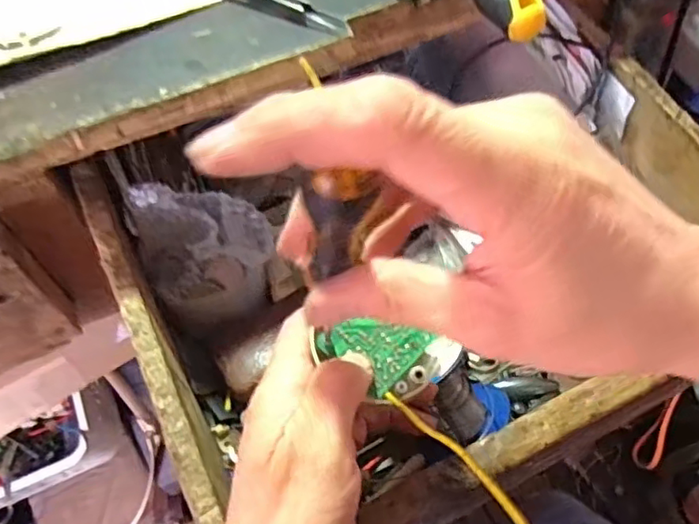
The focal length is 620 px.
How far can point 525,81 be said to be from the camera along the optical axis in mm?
490

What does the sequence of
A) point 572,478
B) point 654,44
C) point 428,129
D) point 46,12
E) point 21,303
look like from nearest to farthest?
1. point 428,129
2. point 46,12
3. point 21,303
4. point 654,44
5. point 572,478

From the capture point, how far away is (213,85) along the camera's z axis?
336 mm

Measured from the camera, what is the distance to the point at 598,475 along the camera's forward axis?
3.041 ft

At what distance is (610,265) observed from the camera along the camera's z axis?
17.3cm

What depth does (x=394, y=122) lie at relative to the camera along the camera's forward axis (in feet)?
0.475

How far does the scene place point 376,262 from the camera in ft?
0.660

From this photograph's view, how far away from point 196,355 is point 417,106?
34.3 centimetres

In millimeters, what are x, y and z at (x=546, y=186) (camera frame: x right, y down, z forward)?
(51, -19, 159)

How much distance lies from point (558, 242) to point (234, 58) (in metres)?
0.237

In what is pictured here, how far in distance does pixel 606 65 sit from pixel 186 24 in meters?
0.299

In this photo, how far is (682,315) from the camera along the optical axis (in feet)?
0.599

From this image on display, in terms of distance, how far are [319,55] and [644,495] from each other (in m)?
0.832

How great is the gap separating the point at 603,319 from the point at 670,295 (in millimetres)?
22

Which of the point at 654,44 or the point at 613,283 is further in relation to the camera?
the point at 654,44

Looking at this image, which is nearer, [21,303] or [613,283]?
[613,283]

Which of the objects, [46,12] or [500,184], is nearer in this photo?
[500,184]

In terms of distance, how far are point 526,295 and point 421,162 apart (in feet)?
0.176

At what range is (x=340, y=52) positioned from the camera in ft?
1.175

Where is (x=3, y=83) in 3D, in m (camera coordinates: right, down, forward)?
(-0.182, -0.094, 0.336)

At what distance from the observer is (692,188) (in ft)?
1.394

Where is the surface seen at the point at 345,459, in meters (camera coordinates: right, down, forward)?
(-0.001, 0.078, 0.240)

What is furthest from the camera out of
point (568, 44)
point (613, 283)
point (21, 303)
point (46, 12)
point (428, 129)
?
point (568, 44)
